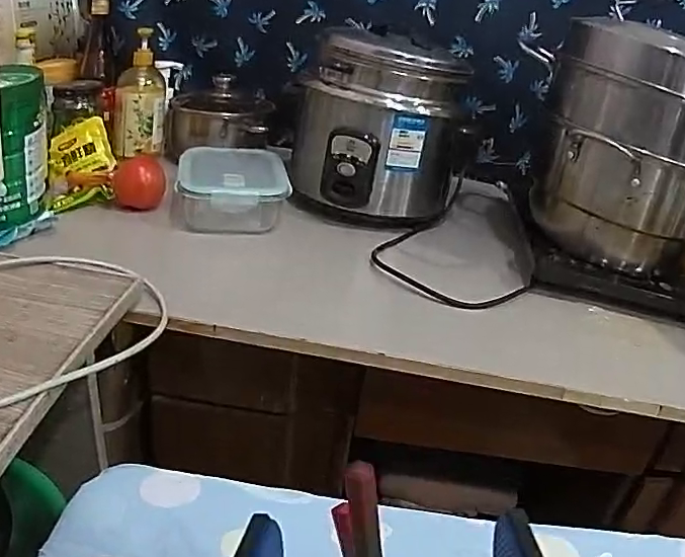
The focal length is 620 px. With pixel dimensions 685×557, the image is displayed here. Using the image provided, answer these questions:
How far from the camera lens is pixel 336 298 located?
2.270 ft

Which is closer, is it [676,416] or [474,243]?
[676,416]

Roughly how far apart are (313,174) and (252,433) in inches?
14.39

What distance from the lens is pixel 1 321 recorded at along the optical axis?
20.21 inches

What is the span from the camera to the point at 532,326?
70.5 cm

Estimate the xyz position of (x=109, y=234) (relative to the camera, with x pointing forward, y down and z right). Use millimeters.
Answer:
(769, -63, -301)

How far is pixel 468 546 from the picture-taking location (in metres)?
0.44

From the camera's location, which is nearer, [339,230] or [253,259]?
[253,259]

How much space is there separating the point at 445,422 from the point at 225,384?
286 millimetres

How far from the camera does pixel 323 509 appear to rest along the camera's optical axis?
45.7cm

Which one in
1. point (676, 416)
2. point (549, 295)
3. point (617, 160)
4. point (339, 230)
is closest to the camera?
point (676, 416)

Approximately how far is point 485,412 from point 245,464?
0.35m

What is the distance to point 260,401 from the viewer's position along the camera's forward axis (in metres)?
0.80

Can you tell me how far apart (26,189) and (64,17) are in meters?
0.49

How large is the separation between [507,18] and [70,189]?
751mm

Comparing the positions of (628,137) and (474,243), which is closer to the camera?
(628,137)

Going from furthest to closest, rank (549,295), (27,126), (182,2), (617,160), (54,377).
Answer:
(182,2) → (549,295) → (617,160) → (27,126) → (54,377)

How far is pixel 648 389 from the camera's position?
2.031 ft

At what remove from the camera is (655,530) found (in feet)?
2.74

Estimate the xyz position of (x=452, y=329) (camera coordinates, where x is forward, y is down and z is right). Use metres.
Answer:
(0.667, 0.055, 0.119)

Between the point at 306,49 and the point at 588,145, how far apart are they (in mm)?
567

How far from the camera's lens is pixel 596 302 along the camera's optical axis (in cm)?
79.5

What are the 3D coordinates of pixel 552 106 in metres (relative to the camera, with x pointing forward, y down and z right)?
(0.790, -0.239, 0.279)
